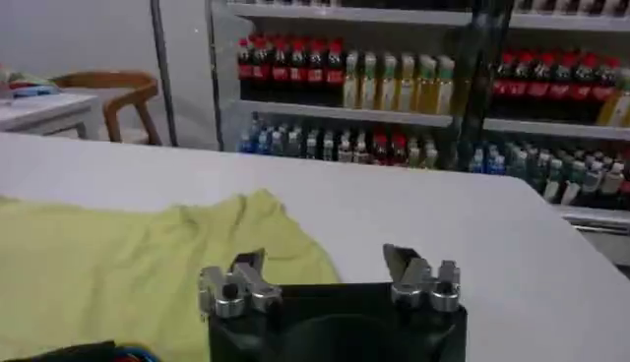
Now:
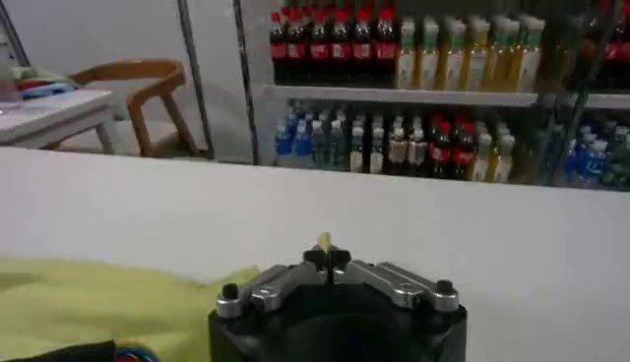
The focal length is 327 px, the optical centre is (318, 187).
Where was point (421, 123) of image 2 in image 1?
[364, 137]
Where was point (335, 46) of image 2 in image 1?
[293, 70]
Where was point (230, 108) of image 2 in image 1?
[198, 120]
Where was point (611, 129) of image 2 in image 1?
[509, 148]
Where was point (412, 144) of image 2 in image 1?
[357, 154]
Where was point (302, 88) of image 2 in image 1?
[264, 103]
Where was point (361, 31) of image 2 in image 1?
[315, 59]
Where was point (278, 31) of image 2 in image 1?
[245, 55]
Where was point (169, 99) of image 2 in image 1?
[143, 108]
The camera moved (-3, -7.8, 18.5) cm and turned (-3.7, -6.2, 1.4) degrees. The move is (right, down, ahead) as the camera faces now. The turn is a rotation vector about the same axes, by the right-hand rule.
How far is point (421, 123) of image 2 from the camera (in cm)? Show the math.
In image 1: (364, 137)
Lens distortion: small
Without the rotation = (364, 137) rotated by (3.7, 6.2, -1.4) degrees = (400, 112)
Parallax in x = 400 - 421 = -21 px
Pixels from centre = 400 - 318 = 82 px
Depth = (focal length * move right - pixels from centre * move ahead) / parallax = (327 * (-3) - 82 * 18.5) / (-21) = (-981 - 1517) / (-21) = -2498 / (-21) = 119.0 cm
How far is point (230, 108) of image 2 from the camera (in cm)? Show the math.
In image 1: (198, 120)
Lens distortion: small
Without the rotation = (198, 120) rotated by (3.7, 6.2, -1.4) degrees = (234, 103)
Parallax in y = 103 - 108 = -5 px, too small to triangulate
Estimated depth ~ 191.6 cm
